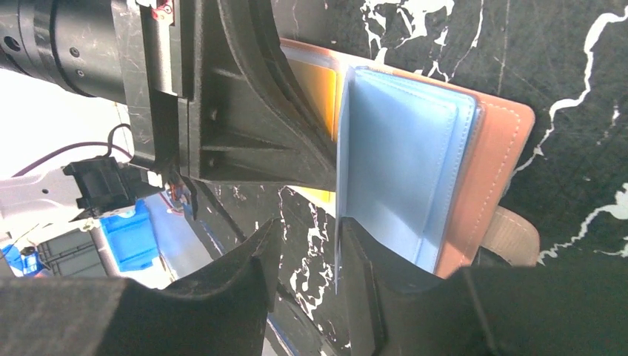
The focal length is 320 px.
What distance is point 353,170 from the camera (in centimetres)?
16.8

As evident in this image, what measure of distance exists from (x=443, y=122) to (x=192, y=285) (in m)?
0.102

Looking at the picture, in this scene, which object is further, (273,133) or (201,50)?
(273,133)

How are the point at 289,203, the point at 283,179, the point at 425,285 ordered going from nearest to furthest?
the point at 425,285
the point at 283,179
the point at 289,203

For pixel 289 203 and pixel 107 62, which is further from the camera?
pixel 289 203

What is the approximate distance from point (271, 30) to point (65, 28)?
0.083 m

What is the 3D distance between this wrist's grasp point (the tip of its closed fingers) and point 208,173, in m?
0.060

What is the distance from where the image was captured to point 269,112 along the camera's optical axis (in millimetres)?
148

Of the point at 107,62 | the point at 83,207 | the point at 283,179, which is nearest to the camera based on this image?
the point at 107,62

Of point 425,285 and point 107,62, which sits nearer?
point 425,285

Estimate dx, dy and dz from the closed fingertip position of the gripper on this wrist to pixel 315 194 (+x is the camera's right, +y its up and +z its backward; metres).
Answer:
(0.002, 0.010, -0.068)

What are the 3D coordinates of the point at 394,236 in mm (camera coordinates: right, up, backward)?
(41, -28, -163)

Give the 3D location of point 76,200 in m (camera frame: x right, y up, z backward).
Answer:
(-0.308, -0.025, -0.412)

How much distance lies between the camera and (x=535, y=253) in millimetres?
122

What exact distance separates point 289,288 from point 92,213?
12.39 inches

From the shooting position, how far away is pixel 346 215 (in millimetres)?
184

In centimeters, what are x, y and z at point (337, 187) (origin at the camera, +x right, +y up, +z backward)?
(1.1, -0.3, -16.0)

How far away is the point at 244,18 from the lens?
0.120 m

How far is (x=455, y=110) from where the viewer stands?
0.382 ft

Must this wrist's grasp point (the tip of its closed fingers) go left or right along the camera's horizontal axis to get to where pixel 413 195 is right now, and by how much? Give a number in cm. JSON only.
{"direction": "right", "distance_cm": 4.7}

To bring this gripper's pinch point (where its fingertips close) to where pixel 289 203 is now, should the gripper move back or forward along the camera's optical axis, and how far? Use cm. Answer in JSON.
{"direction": "forward", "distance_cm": 11.2}

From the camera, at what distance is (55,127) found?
2.220 feet

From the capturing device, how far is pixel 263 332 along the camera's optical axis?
100mm

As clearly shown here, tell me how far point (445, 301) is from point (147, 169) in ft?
0.457

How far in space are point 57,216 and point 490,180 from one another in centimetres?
48.6

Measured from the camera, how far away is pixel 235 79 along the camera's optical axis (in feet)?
0.451

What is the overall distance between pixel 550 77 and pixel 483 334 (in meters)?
0.103
